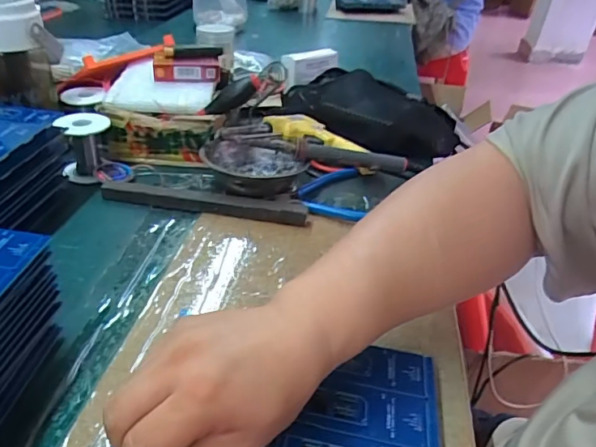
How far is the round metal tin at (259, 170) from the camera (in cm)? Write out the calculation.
Edge pixels: (199, 150), (293, 186)
Actual span ≈ 12.0 cm
Apparent span = √((293 − 199)² + (186 − 150)²) = 101 px
Focal length ≈ 490 px
Distance from the camera = focal length × actual span / apparent span = 490 × 12.0 / 101 = 58.2 cm
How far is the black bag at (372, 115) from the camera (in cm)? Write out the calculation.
Edge pixels: (300, 85), (454, 154)
Actual span ≈ 24.7 cm
Apparent span = √((454 − 300)² + (154 − 85)²) = 169 px
Distance from the camera = focal length × actual span / apparent span = 490 × 24.7 / 169 = 71.6 cm
